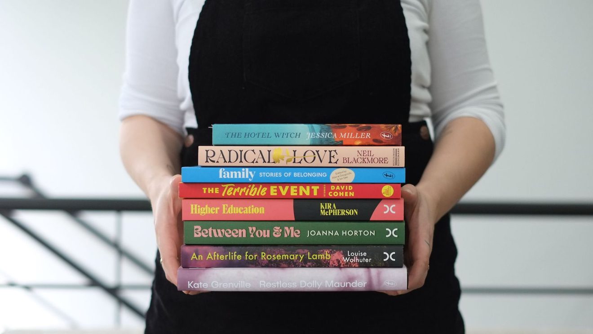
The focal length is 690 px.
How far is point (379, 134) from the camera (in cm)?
71.6
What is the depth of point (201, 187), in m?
0.716
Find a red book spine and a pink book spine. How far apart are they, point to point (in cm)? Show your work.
Red book spine: at (289, 189), depth ≈ 71.8 cm
Pink book spine: at (293, 278), depth ≈ 71.0 cm
Gap in the image plane ≈ 9.1 cm
Depth gap = 71.8 - 71.0 = 0.8 cm
Distance = √(gap in the image plane² + depth gap²) = √(9.1² + 0.8²) = 9.1 cm
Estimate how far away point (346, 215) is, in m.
0.722
